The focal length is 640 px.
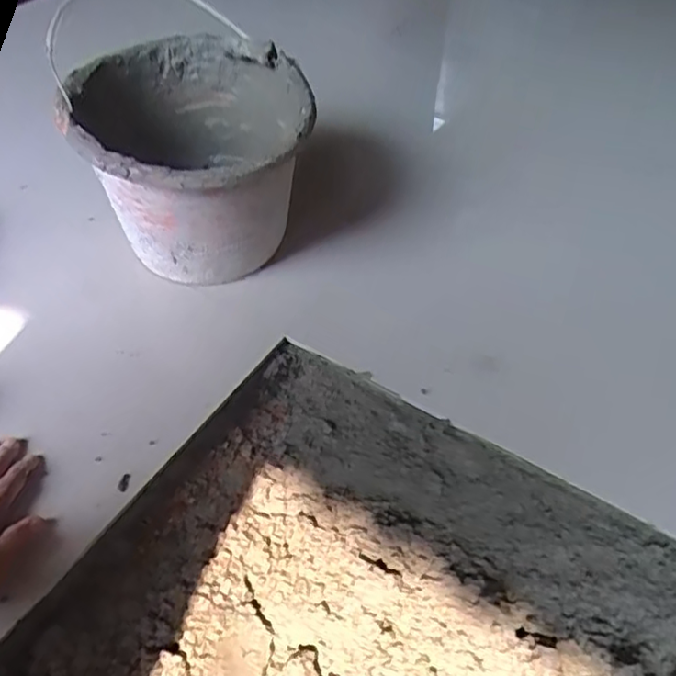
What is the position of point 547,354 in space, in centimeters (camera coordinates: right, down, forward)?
(37.1, 2.8, 113.8)

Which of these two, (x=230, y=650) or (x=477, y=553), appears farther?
(x=477, y=553)

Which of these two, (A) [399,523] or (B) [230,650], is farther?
(A) [399,523]

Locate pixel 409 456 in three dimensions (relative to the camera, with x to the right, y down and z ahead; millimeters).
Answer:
(70, 117, 633)

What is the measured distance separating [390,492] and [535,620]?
164 millimetres

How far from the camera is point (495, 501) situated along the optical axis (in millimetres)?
608

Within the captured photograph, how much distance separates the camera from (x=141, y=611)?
540mm

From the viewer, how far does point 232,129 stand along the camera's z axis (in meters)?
0.826

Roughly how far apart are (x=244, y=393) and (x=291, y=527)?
16.2 cm

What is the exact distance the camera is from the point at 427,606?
1.743 ft

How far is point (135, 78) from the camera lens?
30.74 inches

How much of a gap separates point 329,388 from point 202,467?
15.4cm

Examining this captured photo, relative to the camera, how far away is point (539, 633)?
53.5cm

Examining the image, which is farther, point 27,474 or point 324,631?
point 27,474

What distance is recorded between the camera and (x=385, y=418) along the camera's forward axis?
0.661 metres

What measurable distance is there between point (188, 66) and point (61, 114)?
222 mm

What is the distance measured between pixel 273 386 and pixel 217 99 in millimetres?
385

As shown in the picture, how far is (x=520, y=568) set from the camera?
0.569 metres

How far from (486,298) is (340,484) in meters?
0.545

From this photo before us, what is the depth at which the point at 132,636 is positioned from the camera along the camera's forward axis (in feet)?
1.730

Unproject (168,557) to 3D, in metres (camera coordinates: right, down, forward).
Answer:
(-0.150, 0.194, 0.571)
